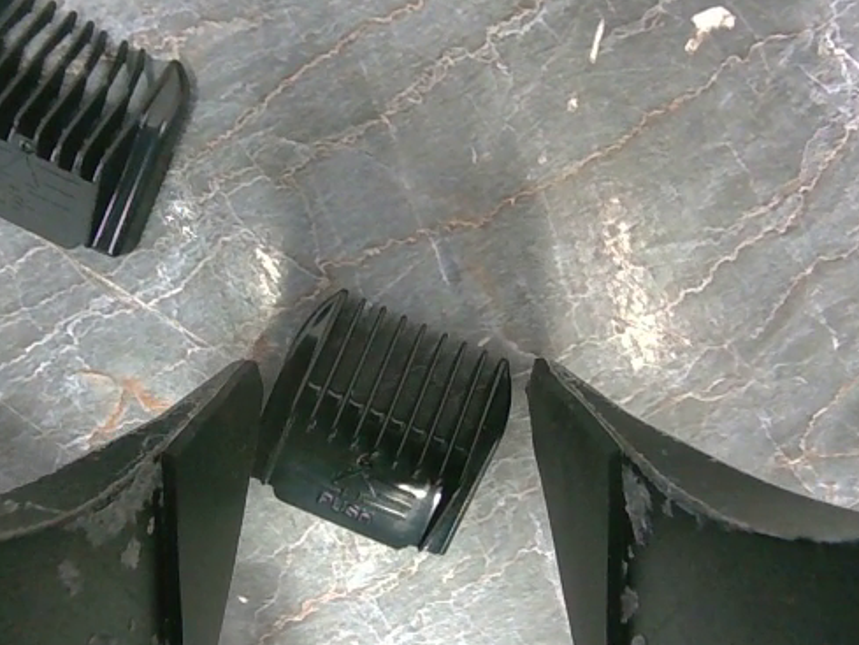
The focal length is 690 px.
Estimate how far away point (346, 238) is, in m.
0.150
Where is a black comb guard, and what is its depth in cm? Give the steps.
Position in the image: (50, 123)
Edge pixels: (3, 216), (95, 26)
Apparent size = √((95 − 3)² + (216 − 26)²) = 211 px
Actual size ≈ 4.4 cm
Depth = focal length × actual size ÷ apparent size = 690 × 4.4 ÷ 211 = 14.4 cm
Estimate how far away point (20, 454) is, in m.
0.163
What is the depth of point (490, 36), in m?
0.141
